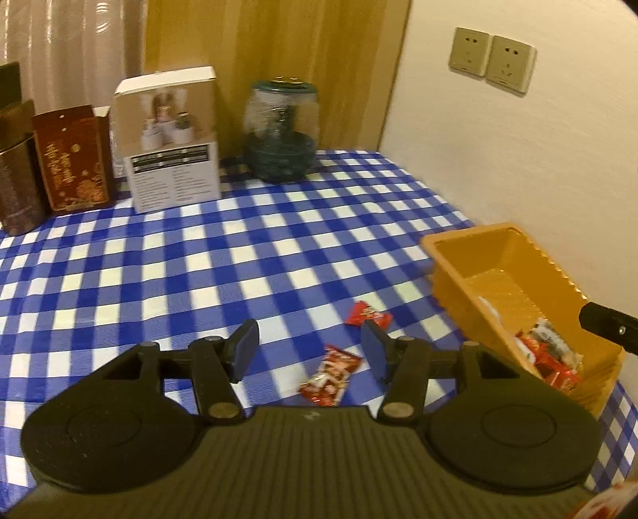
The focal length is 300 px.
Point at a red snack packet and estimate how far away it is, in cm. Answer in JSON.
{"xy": [362, 310], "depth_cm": 28.7}
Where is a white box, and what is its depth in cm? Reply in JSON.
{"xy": [162, 114], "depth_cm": 30.9}
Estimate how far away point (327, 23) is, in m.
0.427
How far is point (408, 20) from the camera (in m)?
0.469
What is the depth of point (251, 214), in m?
0.406
